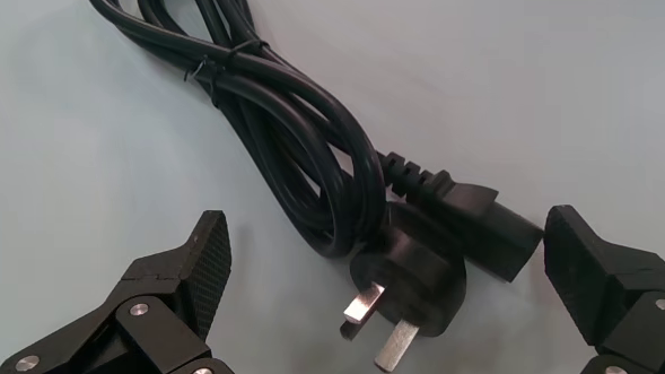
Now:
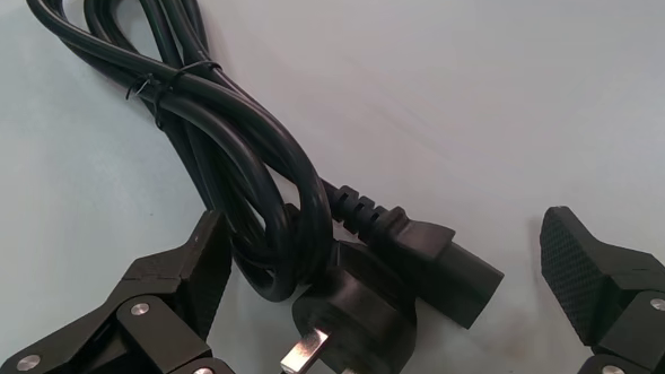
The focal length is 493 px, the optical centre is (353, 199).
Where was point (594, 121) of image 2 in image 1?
[596, 79]
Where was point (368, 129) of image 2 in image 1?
[389, 99]
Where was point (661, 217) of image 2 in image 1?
[661, 163]
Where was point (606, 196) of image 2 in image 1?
[611, 146]
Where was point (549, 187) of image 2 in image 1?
[557, 141]
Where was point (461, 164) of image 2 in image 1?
[475, 126]
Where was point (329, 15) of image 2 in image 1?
out of view
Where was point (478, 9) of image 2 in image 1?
out of view
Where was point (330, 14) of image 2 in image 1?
out of view
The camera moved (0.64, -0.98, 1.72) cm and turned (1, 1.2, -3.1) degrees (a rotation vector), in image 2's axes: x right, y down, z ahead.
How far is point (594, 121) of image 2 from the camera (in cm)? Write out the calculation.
Same point in image 1: (596, 79)
Lens distortion: small
Without the rotation = (596, 79) rotated by (-1, -1.2, 3.1) degrees = (588, 102)
Shift in y = 102 − 121 = -19 px
Pixels from centre = 102 − 199 = -97 px
Depth = (focal length × move down − pixels from centre × move ahead) ÷ shift = (493 × (-0.98) − (-97) × 1.72) ÷ (-19) = (-483.14 − (-166.84)) ÷ (-19) = -316.3 ÷ (-19) = 16.6 cm
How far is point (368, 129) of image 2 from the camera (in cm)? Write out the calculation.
Same point in image 1: (389, 99)
Lens distortion: small
Without the rotation = (389, 99) rotated by (-1, -1.2, 3.1) degrees = (384, 110)
Shift in y = 110 − 129 = -19 px
Pixels from centre = 110 − 199 = -89 px
Depth = (focal length × move down − pixels from centre × move ahead) ÷ shift = (493 × (-0.98) − (-89) × 1.72) ÷ (-19) = (-483.14 − (-153.08)) ÷ (-19) = -330.06 ÷ (-19) = 17.4 cm
